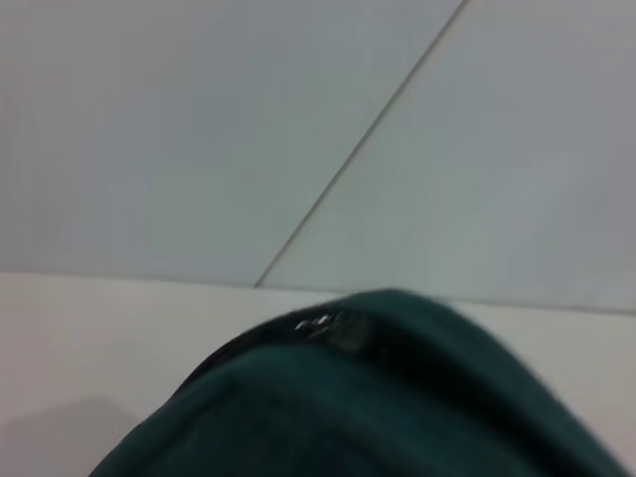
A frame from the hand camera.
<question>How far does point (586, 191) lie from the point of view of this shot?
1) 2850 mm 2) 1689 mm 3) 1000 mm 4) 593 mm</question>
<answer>4) 593 mm</answer>
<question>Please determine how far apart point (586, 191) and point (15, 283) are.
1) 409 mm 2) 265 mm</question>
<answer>1) 409 mm</answer>
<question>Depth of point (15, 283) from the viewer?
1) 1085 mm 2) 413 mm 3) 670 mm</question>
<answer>2) 413 mm</answer>
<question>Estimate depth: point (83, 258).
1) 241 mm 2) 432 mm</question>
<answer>2) 432 mm</answer>
